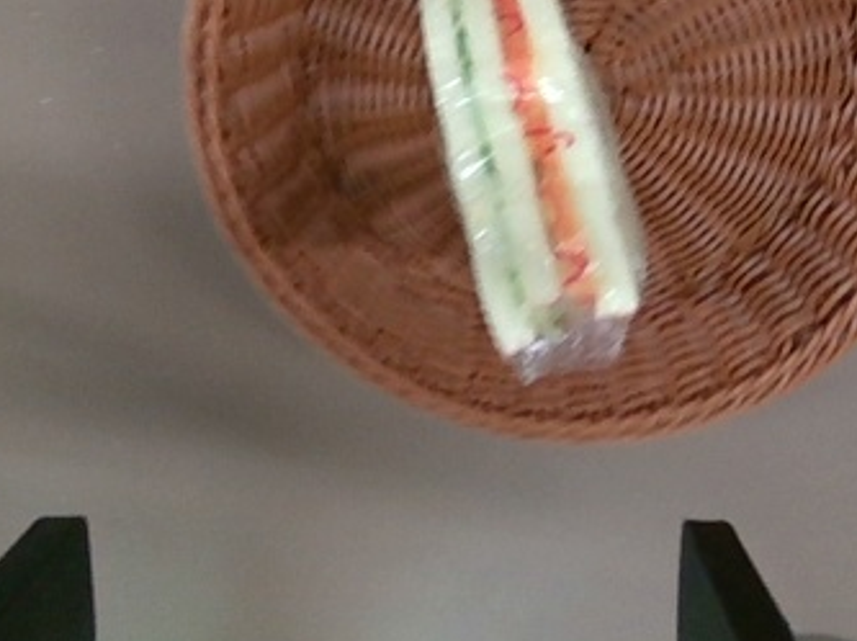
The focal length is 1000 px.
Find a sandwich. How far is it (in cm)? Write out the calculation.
Position in the image: (531, 158)
Opposite edges: (449, 170), (608, 130)
Size in the image = sqrt((608 - 449)^2 + (170 - 130)^2) = 164 px
True size: about 5.6 cm
Distance from the camera = focal length * true size / size in the image = 1000 * 5.6 / 164 = 34.1 cm
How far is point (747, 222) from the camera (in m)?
0.423
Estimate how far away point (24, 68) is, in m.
0.434
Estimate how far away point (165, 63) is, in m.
0.429
